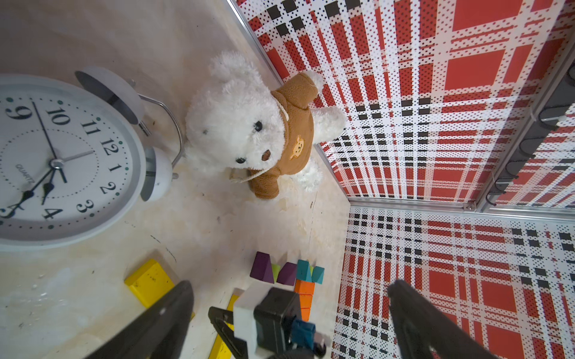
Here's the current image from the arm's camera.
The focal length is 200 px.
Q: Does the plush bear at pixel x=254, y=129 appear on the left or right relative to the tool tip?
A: left
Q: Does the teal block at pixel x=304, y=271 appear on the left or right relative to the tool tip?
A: right
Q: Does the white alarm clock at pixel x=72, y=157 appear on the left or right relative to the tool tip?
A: left
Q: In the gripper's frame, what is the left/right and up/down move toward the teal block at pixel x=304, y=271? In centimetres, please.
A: right by 3.4cm; down by 31.8cm
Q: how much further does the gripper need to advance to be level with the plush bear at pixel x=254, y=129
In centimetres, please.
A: 17.2cm
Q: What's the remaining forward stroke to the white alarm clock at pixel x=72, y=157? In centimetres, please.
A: 7.0cm
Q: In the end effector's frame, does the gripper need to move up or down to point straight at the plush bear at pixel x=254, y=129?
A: up
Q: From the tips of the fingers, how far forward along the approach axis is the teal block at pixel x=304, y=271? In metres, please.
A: 0.275m
